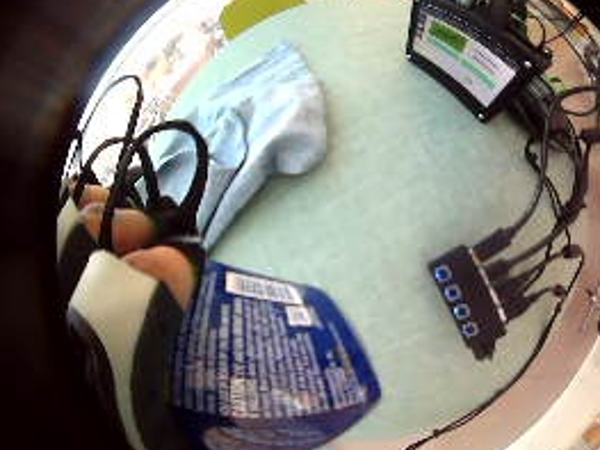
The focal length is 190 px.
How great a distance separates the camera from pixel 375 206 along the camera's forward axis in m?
0.154

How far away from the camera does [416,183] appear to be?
0.141m

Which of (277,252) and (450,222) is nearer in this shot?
(450,222)

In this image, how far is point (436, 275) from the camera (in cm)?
11.5

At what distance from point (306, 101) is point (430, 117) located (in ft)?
0.416

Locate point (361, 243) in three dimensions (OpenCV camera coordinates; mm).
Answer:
(53, 16, 157)

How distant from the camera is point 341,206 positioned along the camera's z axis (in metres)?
0.167

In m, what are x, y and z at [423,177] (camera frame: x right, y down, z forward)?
(0.108, -0.045, 0.138)

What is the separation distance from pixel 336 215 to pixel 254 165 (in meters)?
0.089

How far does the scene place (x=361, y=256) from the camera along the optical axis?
0.157m

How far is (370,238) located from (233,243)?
157 mm

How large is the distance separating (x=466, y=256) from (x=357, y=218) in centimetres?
9.9

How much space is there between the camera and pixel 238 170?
0.179 meters

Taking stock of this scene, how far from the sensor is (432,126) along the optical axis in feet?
0.446

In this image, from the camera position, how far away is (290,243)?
0.614ft

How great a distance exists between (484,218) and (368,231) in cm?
11.4

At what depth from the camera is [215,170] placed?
171 mm

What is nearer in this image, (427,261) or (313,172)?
(427,261)

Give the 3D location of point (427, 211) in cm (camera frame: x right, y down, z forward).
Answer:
(10.9, -1.3, 13.5)
